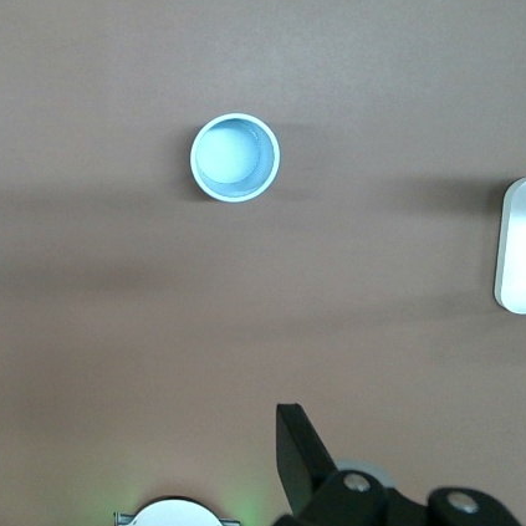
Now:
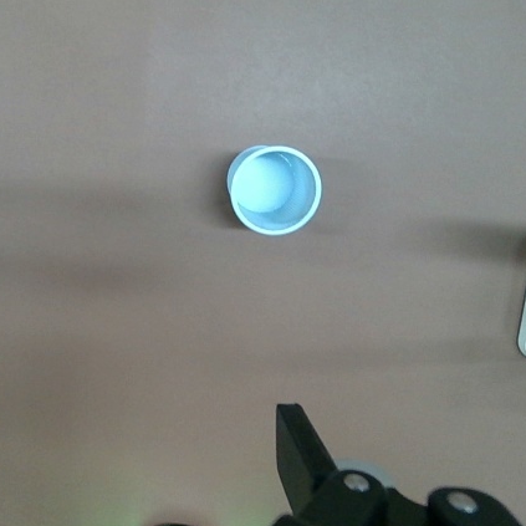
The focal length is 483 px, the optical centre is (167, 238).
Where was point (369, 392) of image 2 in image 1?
[351, 354]
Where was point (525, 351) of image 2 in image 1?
[501, 302]
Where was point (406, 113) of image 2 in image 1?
[364, 73]
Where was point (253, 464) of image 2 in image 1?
[243, 433]
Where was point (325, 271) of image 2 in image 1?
[297, 237]
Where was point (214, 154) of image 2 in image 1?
[178, 129]
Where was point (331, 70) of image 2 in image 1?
[286, 36]
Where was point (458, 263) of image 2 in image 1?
[428, 219]
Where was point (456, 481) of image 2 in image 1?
[445, 436]
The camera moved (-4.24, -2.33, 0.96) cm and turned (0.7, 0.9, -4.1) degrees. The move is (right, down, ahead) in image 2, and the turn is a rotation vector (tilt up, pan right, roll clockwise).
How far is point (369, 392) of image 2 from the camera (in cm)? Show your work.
Match in image 1: (351, 354)
Lens distortion: small
With the camera's turn undone = (351, 354) rotated by (-0.7, -0.9, 4.1) degrees = (334, 372)
Shift in x = 334 - 369 = -35 px
Pixels from centre = 334 - 167 = 167 px
Depth = (focal length * move right - pixels from centre * move ahead) / shift = (483 * (-4.24) - 167 * 0.96) / (-35) = (-2047.92 - 160.32) / (-35) = -2208.24 / (-35) = 63.1 cm
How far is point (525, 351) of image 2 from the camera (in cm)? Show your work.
Match in image 1: (501, 302)
Lens distortion: too large to triangulate
Estimated depth ~ 58.7 cm
